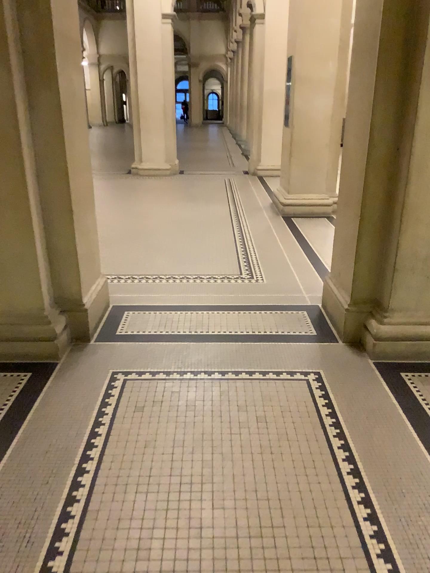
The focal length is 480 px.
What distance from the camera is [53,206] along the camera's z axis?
9.39ft

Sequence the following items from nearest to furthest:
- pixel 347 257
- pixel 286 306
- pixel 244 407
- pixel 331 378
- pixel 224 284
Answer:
1. pixel 244 407
2. pixel 331 378
3. pixel 347 257
4. pixel 286 306
5. pixel 224 284

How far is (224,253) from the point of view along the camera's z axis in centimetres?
487

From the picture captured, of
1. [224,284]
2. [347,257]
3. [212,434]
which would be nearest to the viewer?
[212,434]

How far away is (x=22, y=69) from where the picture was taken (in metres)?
2.54

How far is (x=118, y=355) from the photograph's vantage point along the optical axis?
2936 mm

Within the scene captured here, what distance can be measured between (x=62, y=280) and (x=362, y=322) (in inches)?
76.4

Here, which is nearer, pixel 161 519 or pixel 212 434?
pixel 161 519

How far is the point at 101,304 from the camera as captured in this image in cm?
358

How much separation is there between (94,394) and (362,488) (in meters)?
1.41

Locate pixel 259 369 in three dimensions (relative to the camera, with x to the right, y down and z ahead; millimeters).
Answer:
(269, 526, 2803)

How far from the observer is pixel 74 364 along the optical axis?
2.84 meters

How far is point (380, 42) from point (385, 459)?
2142 mm

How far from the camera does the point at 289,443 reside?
2193 mm

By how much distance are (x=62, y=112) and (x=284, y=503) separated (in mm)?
2359

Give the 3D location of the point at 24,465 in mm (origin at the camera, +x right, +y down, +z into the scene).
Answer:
(-818, 801, 2053)

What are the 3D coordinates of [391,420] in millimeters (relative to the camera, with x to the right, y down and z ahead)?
(877, 694, 2344)

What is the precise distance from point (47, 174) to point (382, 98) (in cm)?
197

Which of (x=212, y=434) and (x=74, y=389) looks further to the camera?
(x=74, y=389)

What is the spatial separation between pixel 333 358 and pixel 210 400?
2.90 feet

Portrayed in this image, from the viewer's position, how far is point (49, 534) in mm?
1718

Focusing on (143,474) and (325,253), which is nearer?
(143,474)

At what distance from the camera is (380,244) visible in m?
2.87
